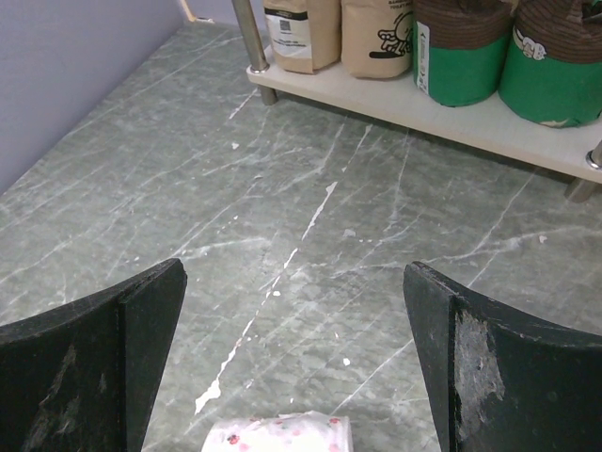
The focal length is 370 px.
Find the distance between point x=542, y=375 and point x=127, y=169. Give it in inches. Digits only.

24.8

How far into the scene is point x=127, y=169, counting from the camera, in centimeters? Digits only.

59.0

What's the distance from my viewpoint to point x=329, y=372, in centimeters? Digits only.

38.5

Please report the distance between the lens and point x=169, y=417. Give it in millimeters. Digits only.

385

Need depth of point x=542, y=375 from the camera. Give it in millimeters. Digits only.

66

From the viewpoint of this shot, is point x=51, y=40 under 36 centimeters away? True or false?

false

